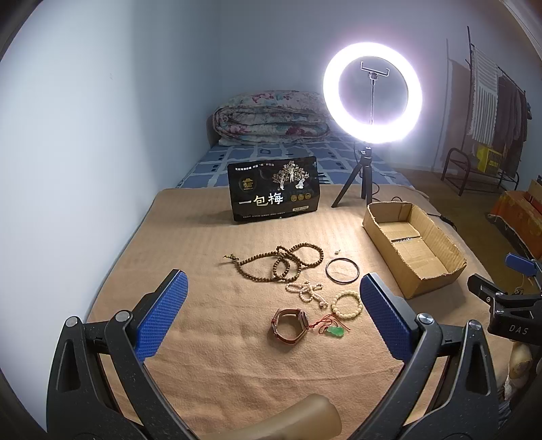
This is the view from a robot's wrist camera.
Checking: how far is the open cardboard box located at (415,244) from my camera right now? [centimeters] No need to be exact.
44 centimeters
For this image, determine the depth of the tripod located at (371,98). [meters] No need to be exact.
0.41 meters
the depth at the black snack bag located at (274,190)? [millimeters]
537 millimeters
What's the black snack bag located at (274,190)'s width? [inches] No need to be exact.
6 inches
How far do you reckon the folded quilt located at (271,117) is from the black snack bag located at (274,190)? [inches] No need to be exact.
32 inches
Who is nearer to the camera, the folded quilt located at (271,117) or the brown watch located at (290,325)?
The brown watch
